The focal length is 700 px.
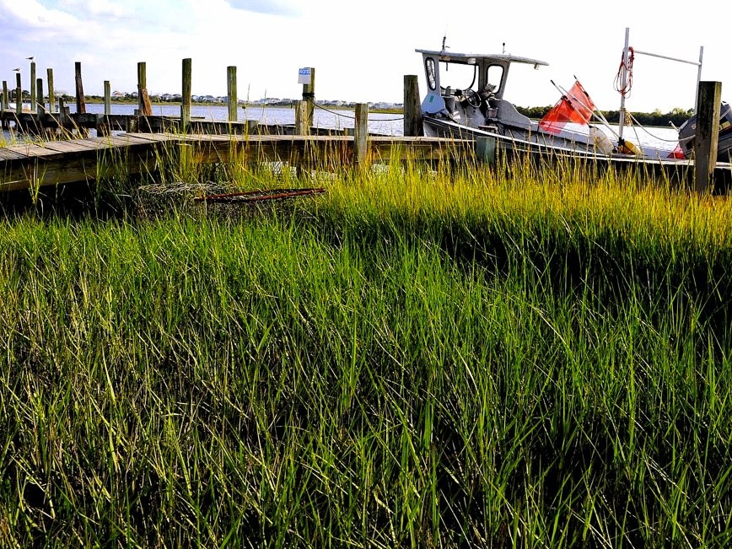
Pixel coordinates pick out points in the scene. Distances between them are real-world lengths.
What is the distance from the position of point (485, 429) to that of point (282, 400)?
66 cm

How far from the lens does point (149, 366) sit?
92.3 inches

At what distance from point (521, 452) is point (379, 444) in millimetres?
380

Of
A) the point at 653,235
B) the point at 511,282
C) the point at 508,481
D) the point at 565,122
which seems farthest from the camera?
the point at 565,122

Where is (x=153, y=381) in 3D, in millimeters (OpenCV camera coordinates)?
(-668, 337, 2191)

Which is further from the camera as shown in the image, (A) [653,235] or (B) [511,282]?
(A) [653,235]

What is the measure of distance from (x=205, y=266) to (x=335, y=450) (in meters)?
1.67

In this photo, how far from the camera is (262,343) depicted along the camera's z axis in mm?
2375

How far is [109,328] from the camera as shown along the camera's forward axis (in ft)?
7.99

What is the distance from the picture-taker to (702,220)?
12.2 feet

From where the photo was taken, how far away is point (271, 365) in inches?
97.3

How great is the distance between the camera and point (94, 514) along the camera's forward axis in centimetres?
161

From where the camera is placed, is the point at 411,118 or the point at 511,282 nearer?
the point at 511,282

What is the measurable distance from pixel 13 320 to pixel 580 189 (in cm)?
339

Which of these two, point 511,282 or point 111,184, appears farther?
point 111,184

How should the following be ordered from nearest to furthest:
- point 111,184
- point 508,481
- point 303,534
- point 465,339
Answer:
point 303,534 < point 508,481 < point 465,339 < point 111,184

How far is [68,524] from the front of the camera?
1.51 m

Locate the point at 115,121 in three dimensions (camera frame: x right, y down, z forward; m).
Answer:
(-6.74, -4.10, 18.62)

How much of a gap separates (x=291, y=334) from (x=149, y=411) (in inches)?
25.0

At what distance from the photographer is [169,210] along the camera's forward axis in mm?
4778

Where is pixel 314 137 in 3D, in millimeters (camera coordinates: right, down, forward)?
(-508, -1346, 6829)

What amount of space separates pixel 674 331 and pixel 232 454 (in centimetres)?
174

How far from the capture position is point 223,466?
1.75 meters
